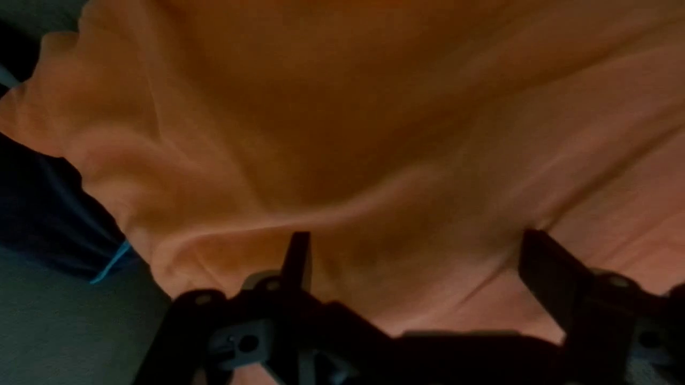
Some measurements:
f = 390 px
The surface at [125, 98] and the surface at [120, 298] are 36.7 cm apart.
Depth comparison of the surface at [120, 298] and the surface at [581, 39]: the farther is the surface at [120, 298].
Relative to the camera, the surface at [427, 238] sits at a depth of 16.2 cm.
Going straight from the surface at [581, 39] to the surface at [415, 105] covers 6.1 cm.
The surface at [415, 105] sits 15.4 cm from the camera.
